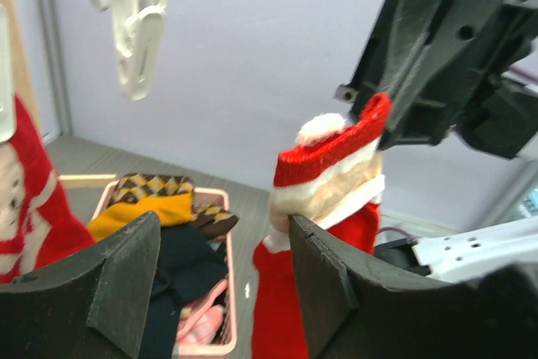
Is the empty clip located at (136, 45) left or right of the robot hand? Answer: In the photo, the empty clip located at (136, 45) is found to the left of the gripper.
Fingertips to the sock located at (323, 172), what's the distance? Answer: The separation between the fingertips and the sock located at (323, 172) measures 5.0 centimetres.
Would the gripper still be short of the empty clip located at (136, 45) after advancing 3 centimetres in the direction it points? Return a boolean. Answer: True
